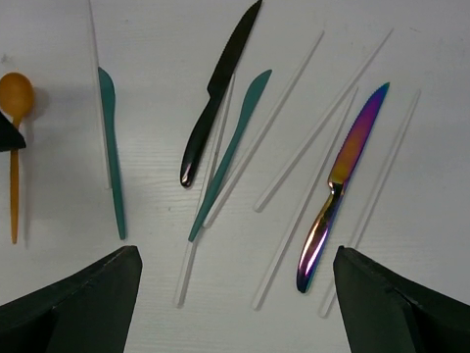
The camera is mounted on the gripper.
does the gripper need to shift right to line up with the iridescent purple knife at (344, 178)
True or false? True.
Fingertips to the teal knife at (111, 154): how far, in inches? Around 10.7 inches, I'd say.
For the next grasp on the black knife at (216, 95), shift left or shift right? Left, judging by the image.
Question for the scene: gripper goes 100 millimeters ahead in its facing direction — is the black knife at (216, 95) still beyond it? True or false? True.
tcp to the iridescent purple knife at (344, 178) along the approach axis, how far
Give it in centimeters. 16.3 centimeters forward.
